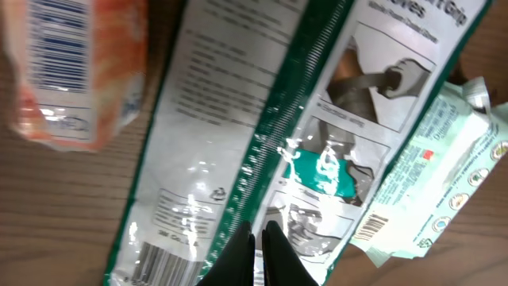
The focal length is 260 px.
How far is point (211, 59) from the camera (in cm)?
11.9
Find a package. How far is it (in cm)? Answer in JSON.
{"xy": [76, 39], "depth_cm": 7.3}
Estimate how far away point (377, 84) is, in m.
0.13
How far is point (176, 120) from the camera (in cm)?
12.7
